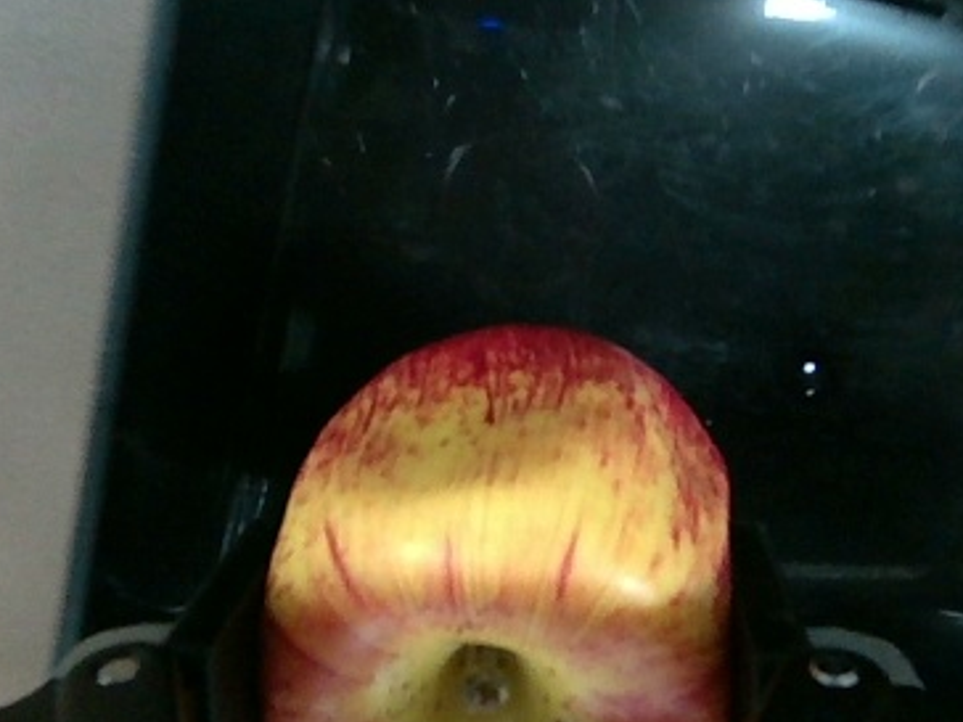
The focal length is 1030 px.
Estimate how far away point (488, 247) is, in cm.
27.4
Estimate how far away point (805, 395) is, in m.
0.288
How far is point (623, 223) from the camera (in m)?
0.274
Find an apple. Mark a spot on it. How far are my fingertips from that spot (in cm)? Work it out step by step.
Where the fingertips would meet: pixel (504, 602), depth: about 16.4 cm
Apple: pixel (498, 625), depth: about 12.2 cm
Ahead = object depth - fingertip depth = 12.2 - 16.4 = -4.2 cm
Right of the fingertips: about 0.2 cm
Down from the fingertips: about -1.3 cm
Straight-line distance = sqrt(ahead^2 + right^2 + down^2) = sqrt((-4.2)^2 + 0.2^2 + (-1.3)^2) = 4.4 cm
